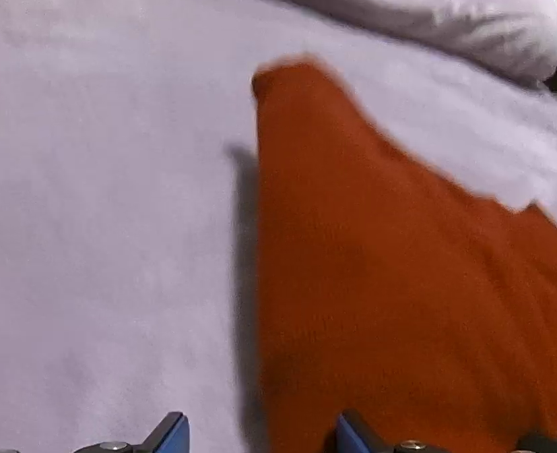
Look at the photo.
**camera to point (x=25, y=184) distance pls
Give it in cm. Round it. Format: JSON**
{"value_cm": 26}

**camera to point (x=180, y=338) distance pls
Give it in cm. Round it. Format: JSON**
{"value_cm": 21}

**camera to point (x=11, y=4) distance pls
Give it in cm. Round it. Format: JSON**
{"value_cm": 45}

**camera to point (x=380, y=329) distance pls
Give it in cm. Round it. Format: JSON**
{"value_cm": 18}

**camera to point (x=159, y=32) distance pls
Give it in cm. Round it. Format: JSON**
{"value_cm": 47}

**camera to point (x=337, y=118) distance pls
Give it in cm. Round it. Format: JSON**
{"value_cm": 26}

